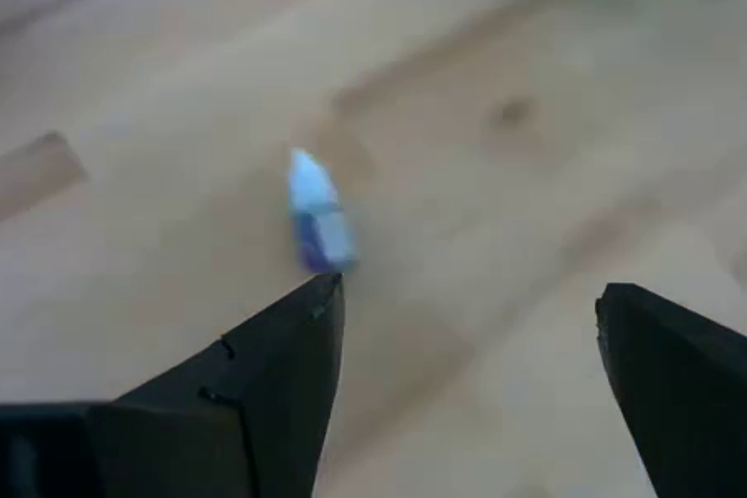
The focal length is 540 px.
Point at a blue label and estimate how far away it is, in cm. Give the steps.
Pixel: (323, 222)
Edges: (292, 216), (337, 205)
Size in the image = √((337 - 292)² + (216 - 205)²) = 46 px
Real size ≈ 1.8 cm
Distance from the camera = focal length × real size / size in the image = 540 × 1.8 / 46 = 21.1 cm
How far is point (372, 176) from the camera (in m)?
0.23
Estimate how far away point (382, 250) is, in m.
0.22
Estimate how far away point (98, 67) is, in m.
0.22
